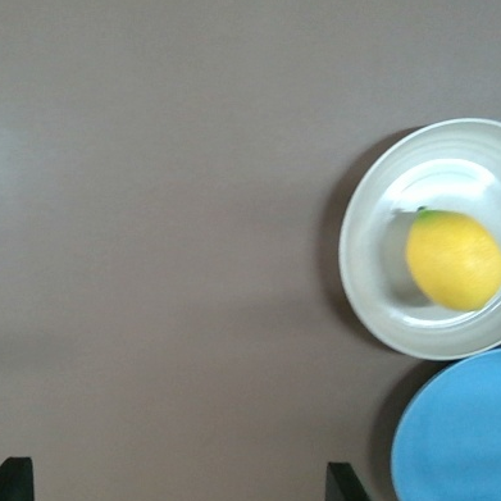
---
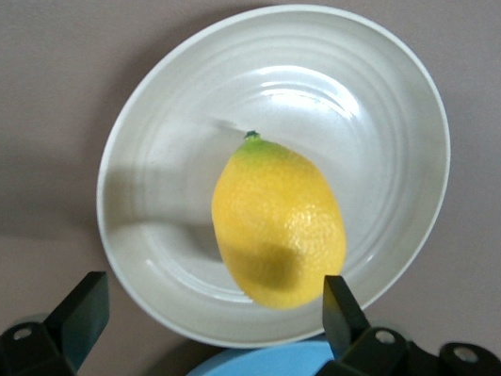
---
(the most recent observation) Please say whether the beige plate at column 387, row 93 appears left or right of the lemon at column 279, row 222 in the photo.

Right

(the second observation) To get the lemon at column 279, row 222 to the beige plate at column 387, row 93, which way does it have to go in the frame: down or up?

Up

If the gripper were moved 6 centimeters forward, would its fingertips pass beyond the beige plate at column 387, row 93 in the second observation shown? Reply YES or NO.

YES

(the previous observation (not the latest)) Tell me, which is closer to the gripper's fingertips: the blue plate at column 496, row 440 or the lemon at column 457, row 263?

The lemon

